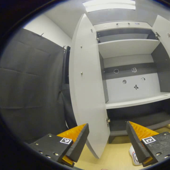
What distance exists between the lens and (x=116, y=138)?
40.2 centimetres

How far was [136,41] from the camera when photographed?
42.0 centimetres

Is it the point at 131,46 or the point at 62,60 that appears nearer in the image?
the point at 131,46

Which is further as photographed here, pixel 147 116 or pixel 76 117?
pixel 147 116

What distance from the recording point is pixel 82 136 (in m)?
0.096

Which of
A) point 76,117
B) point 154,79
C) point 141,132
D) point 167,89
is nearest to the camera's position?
point 141,132

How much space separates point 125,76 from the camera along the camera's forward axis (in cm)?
62.8

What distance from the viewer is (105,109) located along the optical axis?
39.1cm

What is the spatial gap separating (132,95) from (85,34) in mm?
661

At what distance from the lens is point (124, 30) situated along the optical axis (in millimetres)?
510

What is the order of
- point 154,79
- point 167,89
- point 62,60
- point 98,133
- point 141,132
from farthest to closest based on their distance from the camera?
point 62,60
point 154,79
point 167,89
point 98,133
point 141,132

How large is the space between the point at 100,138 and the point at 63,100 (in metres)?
0.950

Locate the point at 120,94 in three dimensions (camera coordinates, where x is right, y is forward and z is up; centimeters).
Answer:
(32.5, 63.3, -10.0)

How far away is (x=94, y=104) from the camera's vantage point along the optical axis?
10.31 inches

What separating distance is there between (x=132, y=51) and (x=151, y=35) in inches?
13.70

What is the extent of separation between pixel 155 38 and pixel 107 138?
38.77 inches

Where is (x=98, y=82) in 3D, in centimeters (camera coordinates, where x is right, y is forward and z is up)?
(7.2, 38.3, 1.5)

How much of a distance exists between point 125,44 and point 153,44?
295 mm

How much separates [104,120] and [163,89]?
581 mm

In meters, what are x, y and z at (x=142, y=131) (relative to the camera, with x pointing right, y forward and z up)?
(0.080, 0.069, -0.083)

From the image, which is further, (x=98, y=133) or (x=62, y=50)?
(x=62, y=50)

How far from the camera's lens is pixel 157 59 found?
0.422 m

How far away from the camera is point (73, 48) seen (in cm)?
19.3
